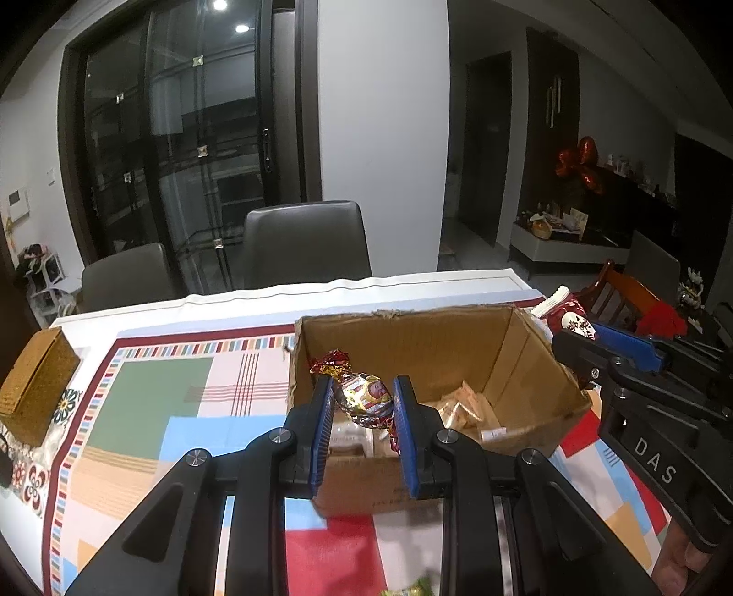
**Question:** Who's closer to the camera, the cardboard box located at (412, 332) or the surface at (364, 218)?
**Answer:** The cardboard box located at (412, 332)

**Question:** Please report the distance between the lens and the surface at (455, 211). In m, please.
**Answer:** 3.326 meters

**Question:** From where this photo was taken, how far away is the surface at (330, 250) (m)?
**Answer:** 0.824 meters

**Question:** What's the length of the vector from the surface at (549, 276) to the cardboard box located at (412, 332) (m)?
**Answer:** 2.461 meters

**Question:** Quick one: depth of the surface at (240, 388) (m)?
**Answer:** 0.371 meters

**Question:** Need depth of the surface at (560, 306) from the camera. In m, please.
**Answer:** 0.131 meters

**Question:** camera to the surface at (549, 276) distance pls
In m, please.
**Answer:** 2.112 meters

